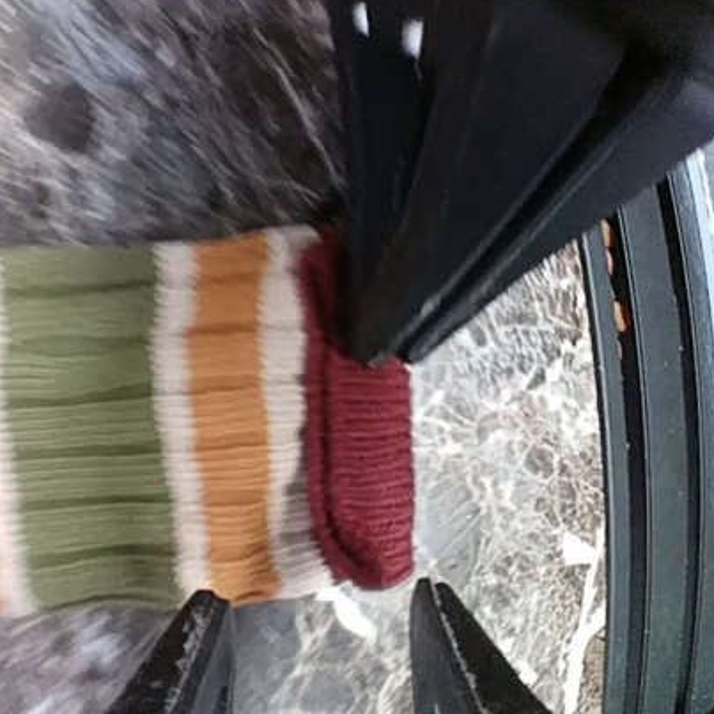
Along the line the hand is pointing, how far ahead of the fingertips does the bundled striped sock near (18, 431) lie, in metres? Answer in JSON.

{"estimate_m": 0.024}

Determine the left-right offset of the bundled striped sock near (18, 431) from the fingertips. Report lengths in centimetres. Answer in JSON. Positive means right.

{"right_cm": -5.9}

